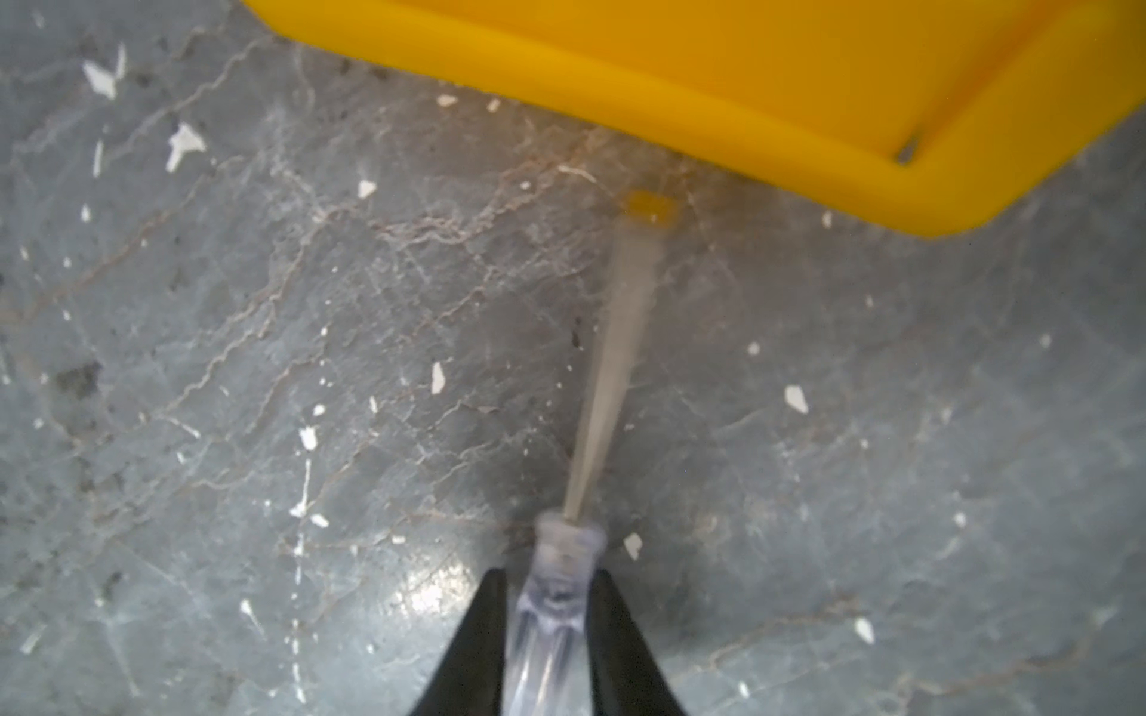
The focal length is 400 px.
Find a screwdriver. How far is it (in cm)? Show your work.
Location: (588, 452)
Opposite edges: (565, 518), (653, 192)
Apparent size = √((653 - 565)² + (518 - 192)²) = 338 px
Actual size ≈ 7.4 cm
Distance = focal length · actual size / apparent size = 400 · 7.4 / 338 = 8.8 cm
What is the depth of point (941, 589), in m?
0.09
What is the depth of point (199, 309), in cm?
9.8
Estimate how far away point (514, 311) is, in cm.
9.4
